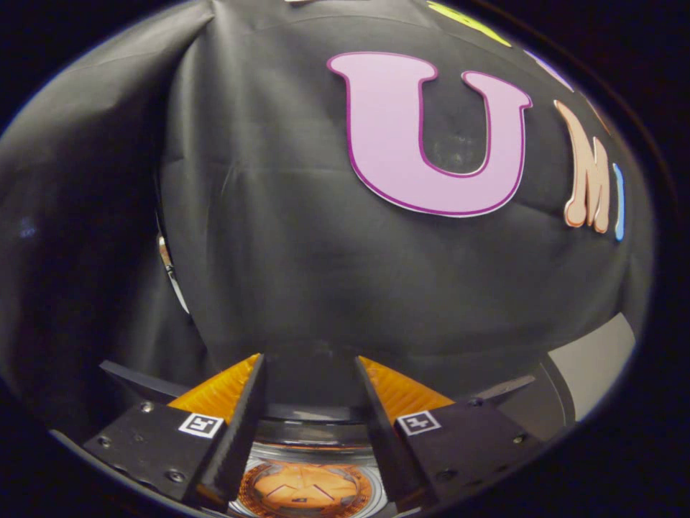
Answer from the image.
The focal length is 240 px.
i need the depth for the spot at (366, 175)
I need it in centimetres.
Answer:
30.7cm.
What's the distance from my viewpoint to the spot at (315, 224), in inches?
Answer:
13.1in.
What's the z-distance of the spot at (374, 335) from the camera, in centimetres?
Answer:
40.6cm.
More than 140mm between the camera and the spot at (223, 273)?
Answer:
Yes.
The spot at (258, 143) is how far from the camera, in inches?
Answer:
10.9in.
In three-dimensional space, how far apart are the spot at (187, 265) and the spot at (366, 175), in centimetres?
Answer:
29.2cm.
